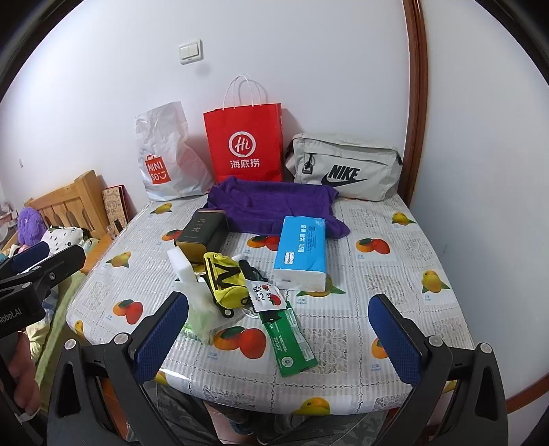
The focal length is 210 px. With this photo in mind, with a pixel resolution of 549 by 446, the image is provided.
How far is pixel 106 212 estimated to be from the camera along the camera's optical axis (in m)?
0.866

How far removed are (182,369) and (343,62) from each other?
90.4 cm

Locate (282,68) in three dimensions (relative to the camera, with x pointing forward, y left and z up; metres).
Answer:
(0.574, -0.025, 0.519)

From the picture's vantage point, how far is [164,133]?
53.2 centimetres

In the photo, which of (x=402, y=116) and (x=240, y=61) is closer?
(x=240, y=61)

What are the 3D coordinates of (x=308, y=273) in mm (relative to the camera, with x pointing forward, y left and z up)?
(335, -55, -82)

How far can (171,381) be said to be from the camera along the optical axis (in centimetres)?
22.7

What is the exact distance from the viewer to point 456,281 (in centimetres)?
43.8

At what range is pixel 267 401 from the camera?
21.0 centimetres

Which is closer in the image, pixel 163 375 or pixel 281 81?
pixel 163 375

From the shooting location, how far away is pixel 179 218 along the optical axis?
587 mm

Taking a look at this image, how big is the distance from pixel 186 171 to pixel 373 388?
2.320 feet

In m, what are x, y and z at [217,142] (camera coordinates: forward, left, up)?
(0.625, 0.181, 0.256)

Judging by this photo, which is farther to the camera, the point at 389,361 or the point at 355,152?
the point at 355,152

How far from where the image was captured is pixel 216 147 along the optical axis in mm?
635

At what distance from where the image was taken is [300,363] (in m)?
0.251

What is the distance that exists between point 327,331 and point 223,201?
0.461 m

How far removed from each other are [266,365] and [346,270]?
0.786 feet

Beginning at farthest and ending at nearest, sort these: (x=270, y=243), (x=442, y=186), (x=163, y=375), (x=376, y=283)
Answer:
(x=442, y=186) > (x=270, y=243) > (x=376, y=283) > (x=163, y=375)

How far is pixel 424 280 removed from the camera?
34.5cm

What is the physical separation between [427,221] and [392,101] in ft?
1.512

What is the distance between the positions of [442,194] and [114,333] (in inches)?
37.09

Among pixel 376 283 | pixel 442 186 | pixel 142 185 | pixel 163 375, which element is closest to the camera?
pixel 163 375
